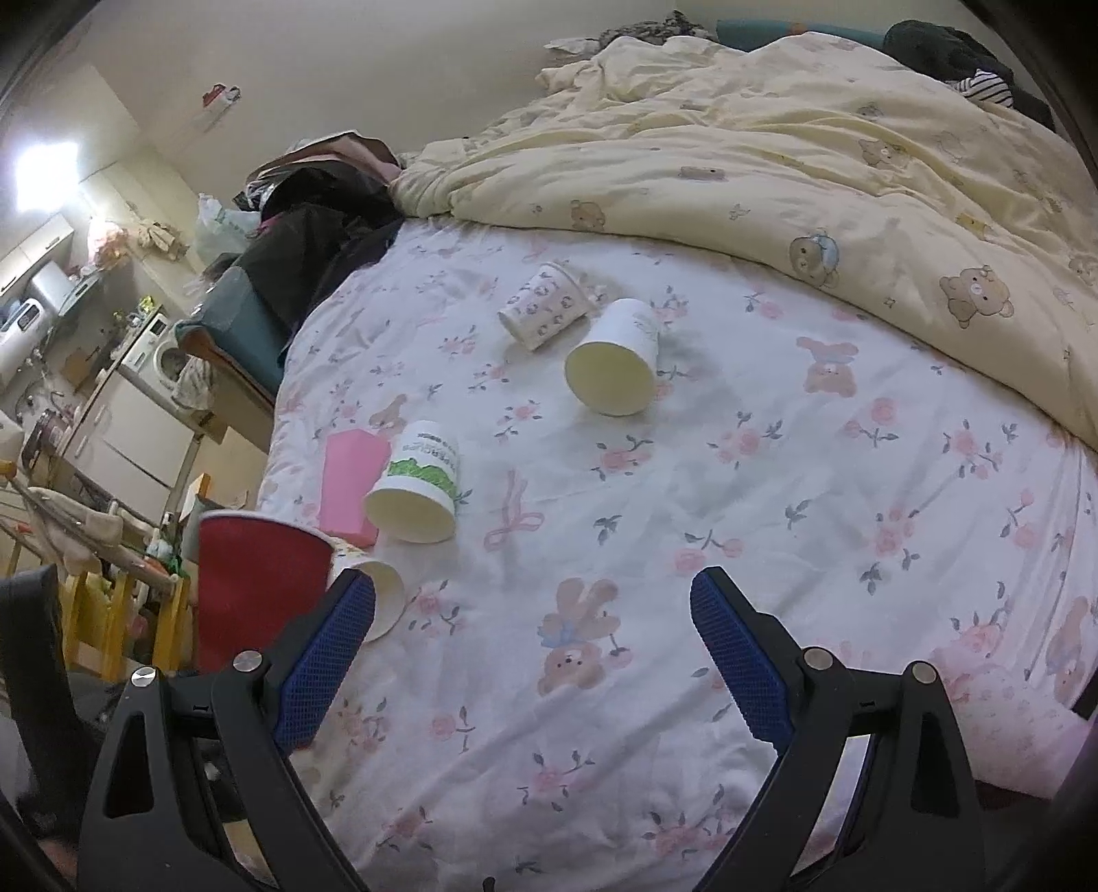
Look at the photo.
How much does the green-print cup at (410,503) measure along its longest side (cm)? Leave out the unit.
9.7
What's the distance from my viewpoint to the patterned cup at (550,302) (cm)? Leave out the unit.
38.2
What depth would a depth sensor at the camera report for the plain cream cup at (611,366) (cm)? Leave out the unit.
29.8
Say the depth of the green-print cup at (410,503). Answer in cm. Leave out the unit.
29.7
